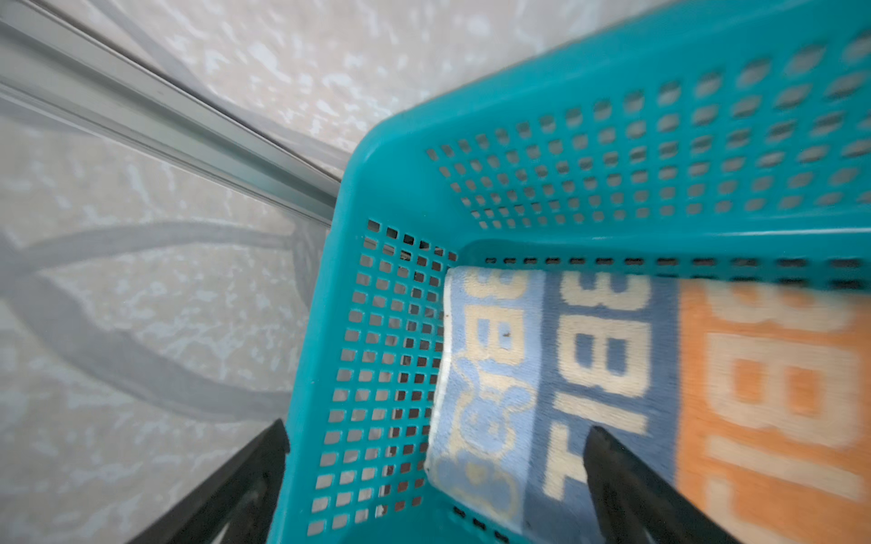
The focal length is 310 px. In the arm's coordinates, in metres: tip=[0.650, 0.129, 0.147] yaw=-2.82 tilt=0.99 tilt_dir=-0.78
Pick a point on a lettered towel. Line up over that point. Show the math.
Lettered towel: at (754, 376)
Going straight down, the gripper lands at: (533, 424)
Offset right in the image ~ 0.096 m
Offset up in the image ~ 0.020 m
Image right, in the arm's axes = (cos(yaw), sin(yaw)) = (cos(-2.82), sin(-2.82)) = (-0.949, -0.316)
Image up, in the arm's axes = (-sin(yaw), cos(yaw)) = (0.316, -0.949)
Move = offset right * image right + offset up * image up = 0.096 * (-0.949, -0.316) + 0.020 * (0.316, -0.949) = (-0.085, -0.049) m
New position = tip + move = (0.650, 0.129) + (-0.085, -0.049) = (0.565, 0.080) m
Distance to move = sqrt((-0.085)**2 + (-0.049)**2) = 0.098 m
Already lined up (within 0.02 m)? 0.098 >= 0.02, so no
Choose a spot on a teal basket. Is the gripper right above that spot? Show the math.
Teal basket: at (518, 164)
Going straight down, the gripper lands at: (533, 424)
Offset right in the image ~ 0.025 m, ignoring height (the point only appears left of the landing spot because of the viewpoint)
Offset up in the image ~ 0.119 m
Image right, in the arm's axes = (cos(yaw), sin(yaw)) = (cos(-2.82), sin(-2.82)) = (-0.949, -0.316)
Image up, in the arm's axes = (-sin(yaw), cos(yaw)) = (0.316, -0.949)
Move = offset right * image right + offset up * image up = 0.025 * (-0.949, -0.316) + 0.119 * (0.316, -0.949) = (0.014, -0.121) m
New position = tip + move = (0.650, 0.129) + (0.014, -0.121) = (0.664, 0.008) m
Distance to move = sqrt(0.014**2 + (-0.121)**2) = 0.122 m
Lined up (within 0.02 m)? 0.122 >= 0.02, so no
